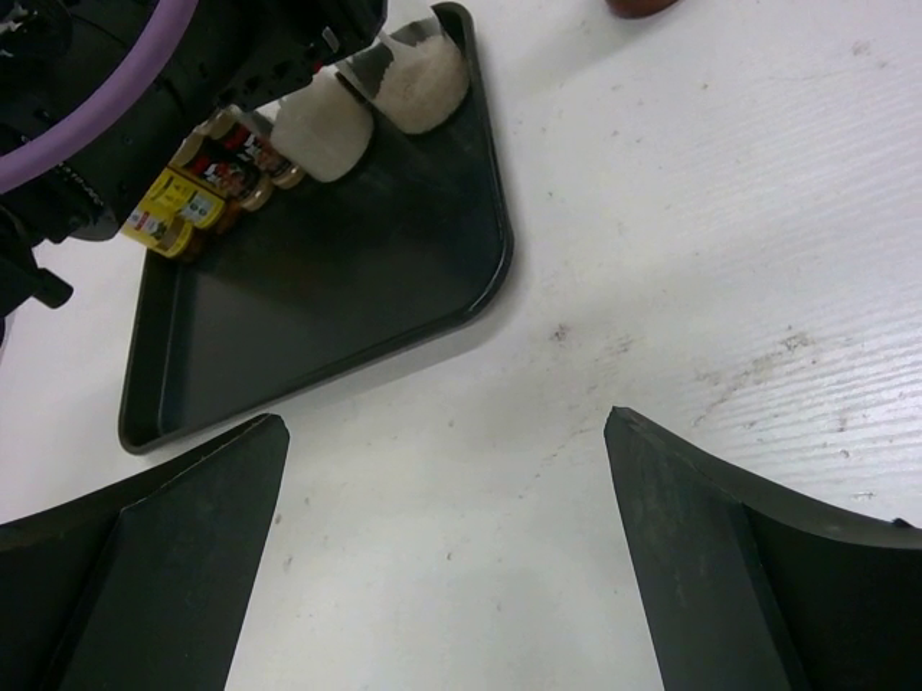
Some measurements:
The black tray @ (356, 267) is located 239 millimetres from the end effector's fingertips.
